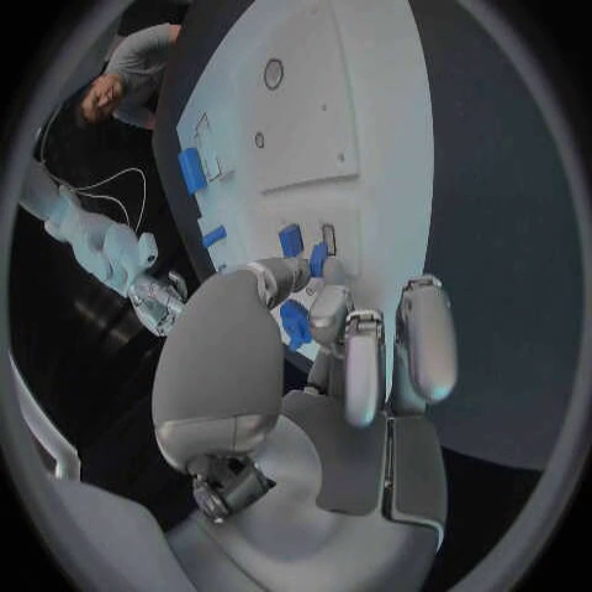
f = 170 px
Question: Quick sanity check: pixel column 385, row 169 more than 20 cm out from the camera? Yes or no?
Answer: No.

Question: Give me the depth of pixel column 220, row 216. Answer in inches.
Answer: 9.6 in from the camera.

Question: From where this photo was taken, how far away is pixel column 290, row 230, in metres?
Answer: That's 0.149 m.

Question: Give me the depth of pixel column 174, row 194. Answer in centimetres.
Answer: 35.4 cm, roughly.

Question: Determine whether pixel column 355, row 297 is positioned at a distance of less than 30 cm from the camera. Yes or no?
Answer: Yes.

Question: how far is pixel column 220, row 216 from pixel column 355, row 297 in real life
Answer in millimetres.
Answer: 227 mm

